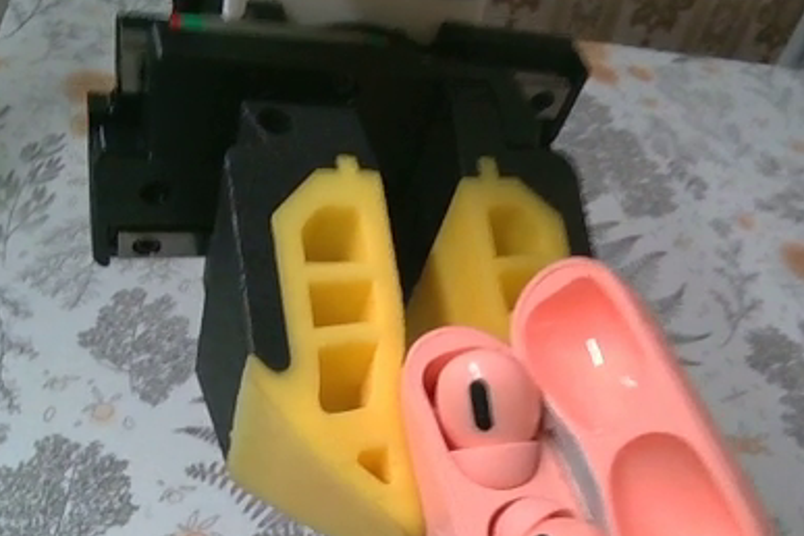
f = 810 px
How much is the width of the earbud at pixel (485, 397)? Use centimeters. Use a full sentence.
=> The real-world width of the earbud at pixel (485, 397) is close to 1.5 cm.
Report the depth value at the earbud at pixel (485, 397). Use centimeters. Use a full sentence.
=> The camera depth at the earbud at pixel (485, 397) is 11.7 cm.
